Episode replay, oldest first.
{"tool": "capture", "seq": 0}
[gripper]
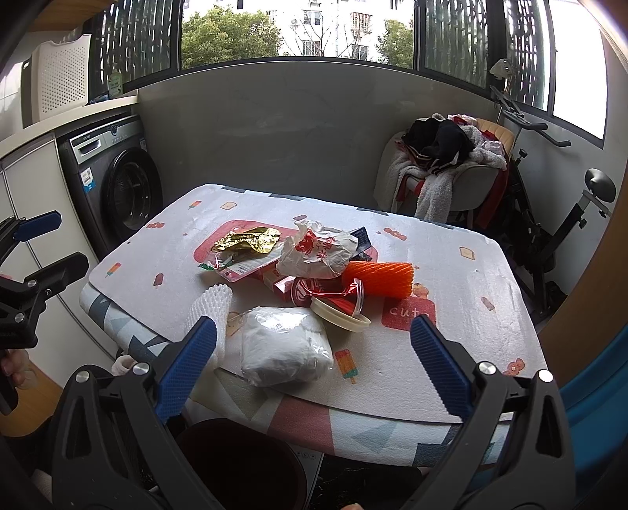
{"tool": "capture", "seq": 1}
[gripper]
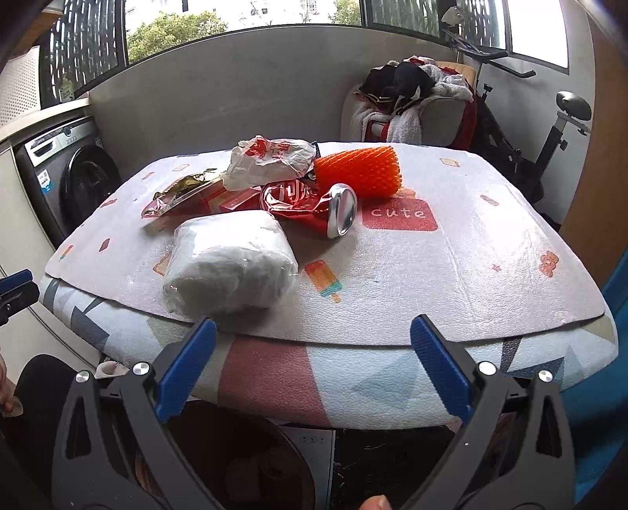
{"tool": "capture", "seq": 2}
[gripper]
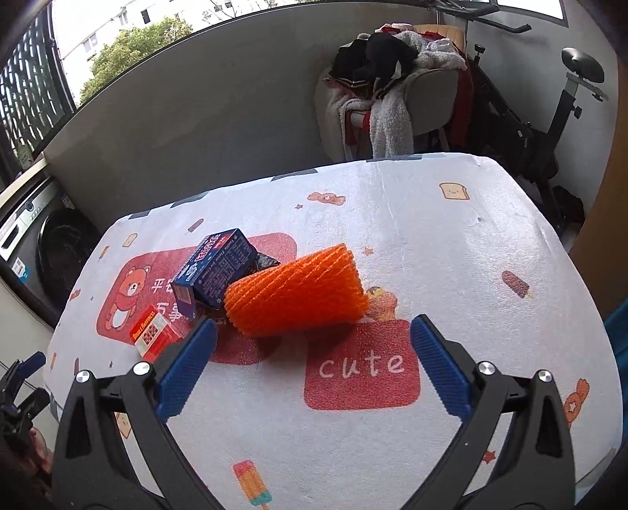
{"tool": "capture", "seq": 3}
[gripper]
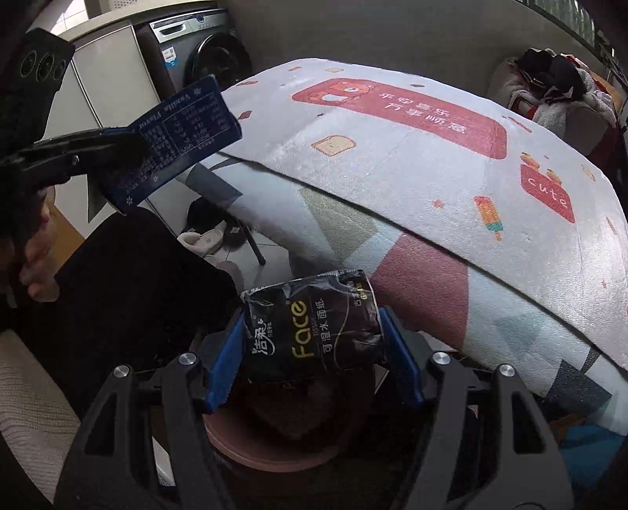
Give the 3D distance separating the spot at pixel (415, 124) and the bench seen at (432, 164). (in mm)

103

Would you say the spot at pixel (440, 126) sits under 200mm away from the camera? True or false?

false

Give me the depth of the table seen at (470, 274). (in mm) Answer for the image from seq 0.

436

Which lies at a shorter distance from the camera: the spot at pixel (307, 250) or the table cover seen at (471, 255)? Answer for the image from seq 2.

table cover seen at (471, 255)

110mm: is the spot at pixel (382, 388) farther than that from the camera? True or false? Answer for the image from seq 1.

true

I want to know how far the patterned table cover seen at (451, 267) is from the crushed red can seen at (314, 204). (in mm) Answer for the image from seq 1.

150

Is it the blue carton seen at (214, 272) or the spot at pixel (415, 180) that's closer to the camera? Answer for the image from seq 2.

blue carton seen at (214, 272)

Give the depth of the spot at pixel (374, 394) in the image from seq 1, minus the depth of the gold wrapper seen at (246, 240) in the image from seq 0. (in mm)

-308

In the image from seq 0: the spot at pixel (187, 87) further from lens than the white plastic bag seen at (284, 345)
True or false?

true

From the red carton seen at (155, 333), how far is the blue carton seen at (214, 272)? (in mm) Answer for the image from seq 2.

108

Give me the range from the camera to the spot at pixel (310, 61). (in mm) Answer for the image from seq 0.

938

